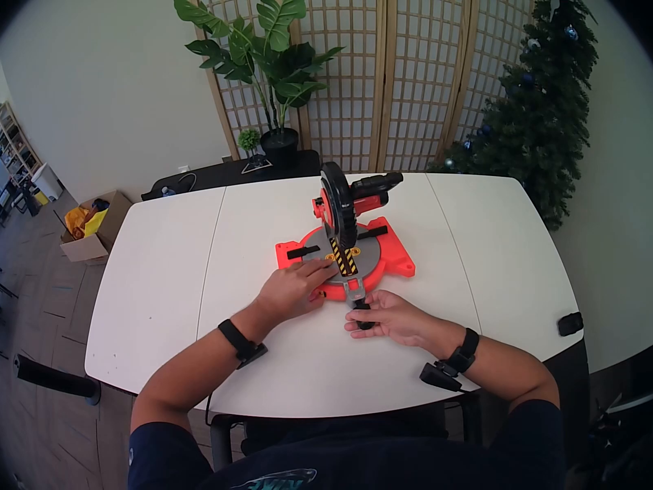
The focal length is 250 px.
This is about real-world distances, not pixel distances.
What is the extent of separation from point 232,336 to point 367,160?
4.052ft

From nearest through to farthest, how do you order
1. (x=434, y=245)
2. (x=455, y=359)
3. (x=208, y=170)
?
1. (x=455, y=359)
2. (x=434, y=245)
3. (x=208, y=170)

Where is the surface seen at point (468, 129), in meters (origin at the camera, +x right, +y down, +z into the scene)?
(0.829, -0.673, 1.173)

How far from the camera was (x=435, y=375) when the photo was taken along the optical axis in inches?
12.65

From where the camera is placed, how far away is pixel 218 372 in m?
0.31

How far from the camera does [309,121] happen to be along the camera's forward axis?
3.764 ft

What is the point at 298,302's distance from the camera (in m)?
0.39

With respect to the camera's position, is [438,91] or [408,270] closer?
[408,270]

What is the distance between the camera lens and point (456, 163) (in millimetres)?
1091

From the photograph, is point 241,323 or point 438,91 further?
point 438,91

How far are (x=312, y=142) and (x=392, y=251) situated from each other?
971 mm

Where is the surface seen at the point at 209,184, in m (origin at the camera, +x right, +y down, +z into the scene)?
(-0.598, -0.316, 1.162)

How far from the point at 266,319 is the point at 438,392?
336 mm

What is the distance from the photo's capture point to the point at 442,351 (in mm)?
316

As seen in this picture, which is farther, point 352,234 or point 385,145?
point 385,145

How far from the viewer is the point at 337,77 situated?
3.137 ft

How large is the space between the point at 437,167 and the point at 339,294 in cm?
106.6

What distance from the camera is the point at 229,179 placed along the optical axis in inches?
45.94

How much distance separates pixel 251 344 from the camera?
352 mm

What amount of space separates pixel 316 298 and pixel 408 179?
0.44 meters

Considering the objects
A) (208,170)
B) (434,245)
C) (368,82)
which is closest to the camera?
(434,245)

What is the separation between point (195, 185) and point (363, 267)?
3.563 feet

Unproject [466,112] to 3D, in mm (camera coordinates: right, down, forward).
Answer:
(775, -733, 1082)
